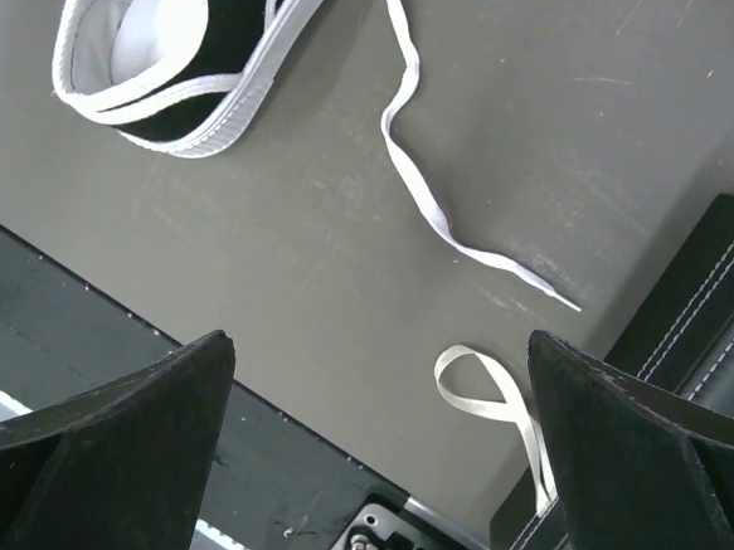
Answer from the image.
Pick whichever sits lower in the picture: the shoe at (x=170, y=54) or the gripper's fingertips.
The gripper's fingertips
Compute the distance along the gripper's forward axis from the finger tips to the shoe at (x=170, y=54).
Around 12.3 cm
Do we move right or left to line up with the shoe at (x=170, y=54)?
Left
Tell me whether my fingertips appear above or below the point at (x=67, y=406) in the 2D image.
Above
